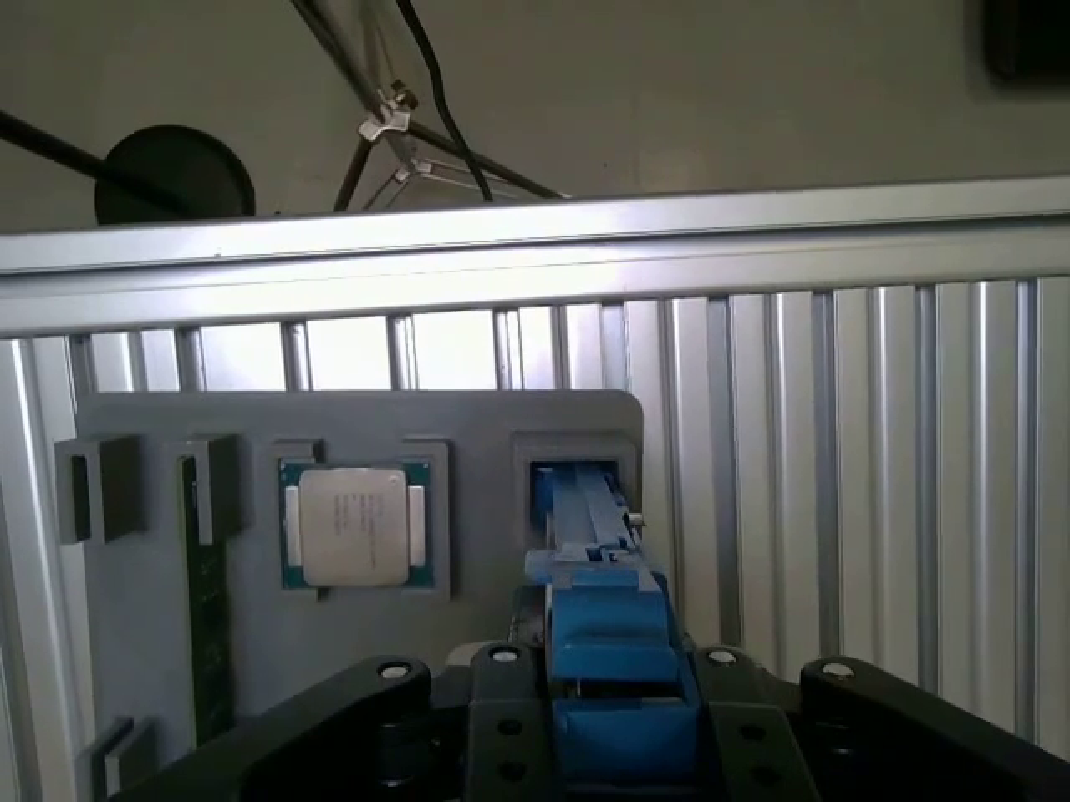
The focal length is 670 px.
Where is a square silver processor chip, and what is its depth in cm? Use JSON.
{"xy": [355, 508], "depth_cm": 23.1}
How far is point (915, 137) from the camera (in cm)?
106.5
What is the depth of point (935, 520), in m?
0.259
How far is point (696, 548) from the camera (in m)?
0.255
